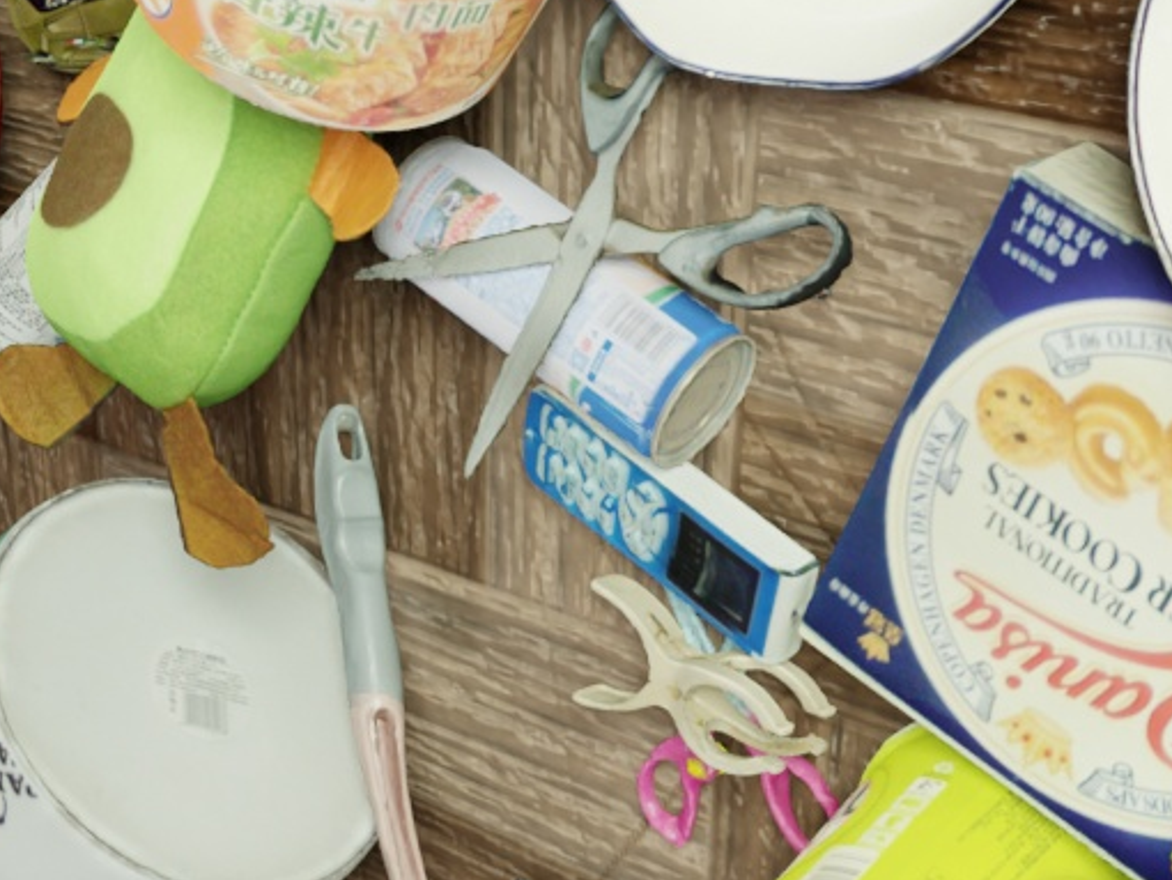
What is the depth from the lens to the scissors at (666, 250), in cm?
68.2
